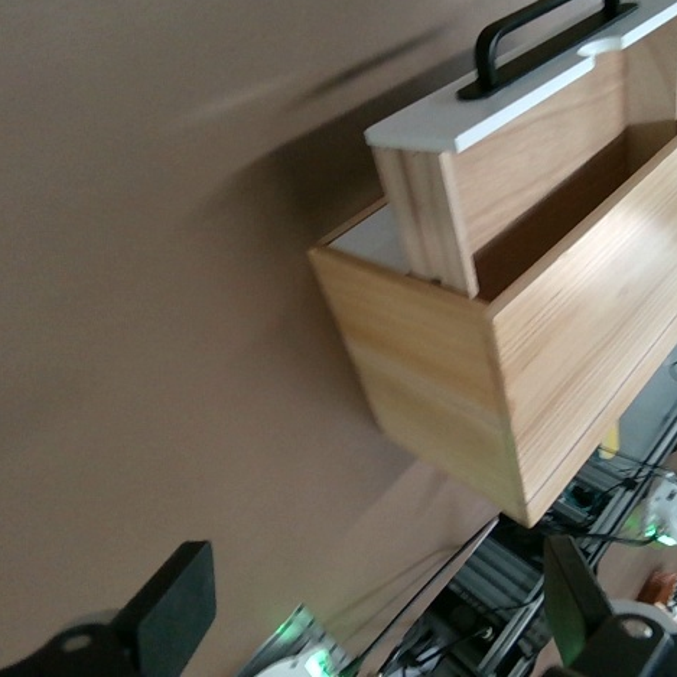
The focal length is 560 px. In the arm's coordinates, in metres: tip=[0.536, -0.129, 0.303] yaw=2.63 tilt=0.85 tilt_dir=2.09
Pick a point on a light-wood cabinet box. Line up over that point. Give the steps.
Light-wood cabinet box: at (517, 290)
Where the gripper would land: (68, 282)
Offset right in the image ~ 0.215 m
Offset up in the image ~ -0.018 m
Image right, in the arm's axes = (cos(yaw), sin(yaw)) = (cos(2.63), sin(2.63)) = (-0.872, 0.490)
Image up, in the arm's axes = (-sin(yaw), cos(yaw)) = (-0.490, -0.872)
Move = offset right * image right + offset up * image up = 0.215 * (-0.872, 0.490) + (-0.018) * (-0.490, -0.872) = (-0.179, 0.121) m
Goal = tip + move = (0.536, -0.129) + (-0.179, 0.121) = (0.357, -0.008) m
Length of the move = sqrt((-0.179)**2 + 0.121**2) = 0.216 m
Lined up to begin with (within 0.02 m)? 0.216 >= 0.02, so no
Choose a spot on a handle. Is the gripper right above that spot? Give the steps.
Handle: at (494, 77)
Where the gripper would land: (68, 282)
Offset right in the image ~ 0.225 m
Offset up in the image ~ 0.112 m
Image right, in the arm's axes = (cos(yaw), sin(yaw)) = (cos(2.63), sin(2.63)) = (-0.872, 0.490)
Image up, in the arm's axes = (-sin(yaw), cos(yaw)) = (-0.490, -0.872)
Move = offset right * image right + offset up * image up = 0.225 * (-0.872, 0.490) + 0.112 * (-0.490, -0.872) = (-0.251, 0.013) m
Goal = tip + move = (0.536, -0.129) + (-0.251, 0.013) = (0.285, -0.116) m
Length of the move = sqrt((-0.251)**2 + 0.013**2) = 0.251 m
Lined up (within 0.02 m)? 0.251 >= 0.02, so no
